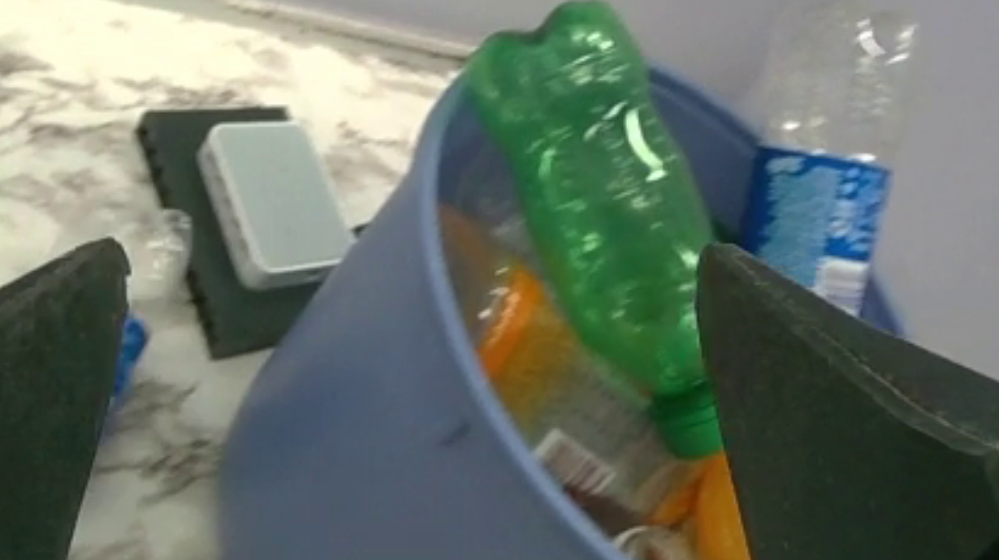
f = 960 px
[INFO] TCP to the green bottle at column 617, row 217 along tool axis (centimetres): 10.3
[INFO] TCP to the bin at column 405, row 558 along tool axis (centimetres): 2.0
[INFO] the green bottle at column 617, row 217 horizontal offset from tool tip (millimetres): right: 61
